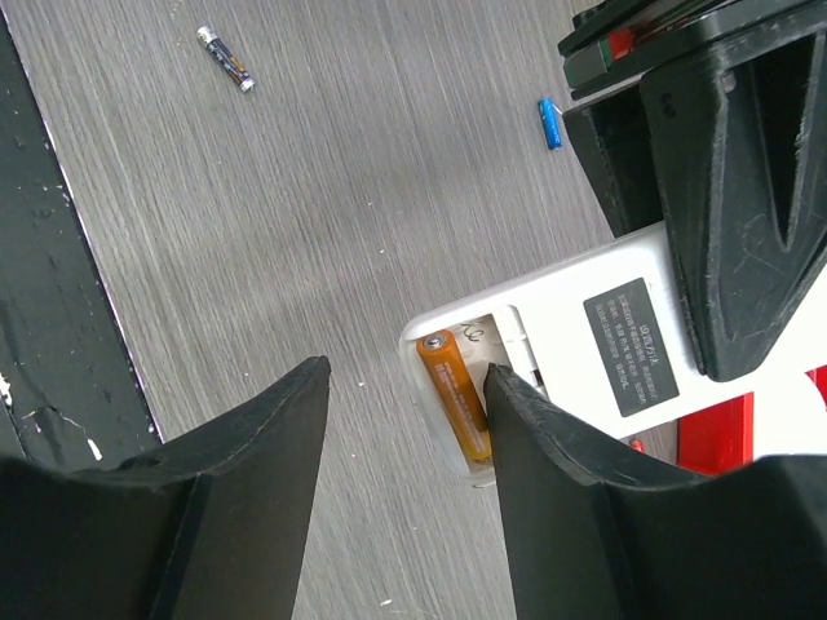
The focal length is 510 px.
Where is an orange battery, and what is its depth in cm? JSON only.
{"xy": [437, 349], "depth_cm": 13.5}
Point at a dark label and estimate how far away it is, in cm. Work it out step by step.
Position in the image: (622, 313)
Endpoints: (601, 358), (661, 338)
Apparent span = √((661 − 601)² + (358 − 338)²) = 63 px
Real span ≈ 1.6 cm
Depth = focal length × real span / apparent span = 510 × 1.6 / 63 = 13.0 cm
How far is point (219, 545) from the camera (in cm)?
6.8
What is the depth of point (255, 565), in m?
0.083
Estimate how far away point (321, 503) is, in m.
0.338
